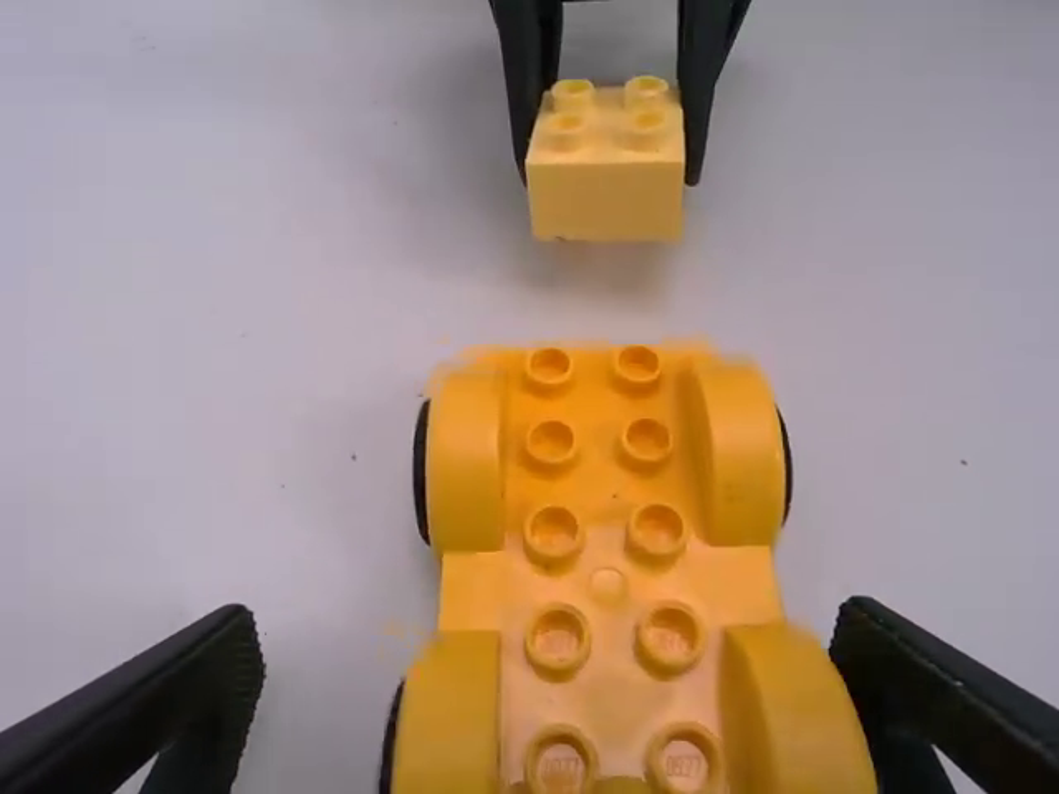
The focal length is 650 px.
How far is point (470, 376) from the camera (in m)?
0.109
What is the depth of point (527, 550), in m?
0.098
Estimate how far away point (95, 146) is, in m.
0.200
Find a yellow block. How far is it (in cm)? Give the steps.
Position in the image: (604, 157)
Endpoints: (527, 158), (684, 158)
Size in the image = 684 − 527 = 157 px
Actual size ≈ 3.2 cm
Distance = focal length × actual size / size in the image = 650 × 3.2 / 157 = 13.2 cm
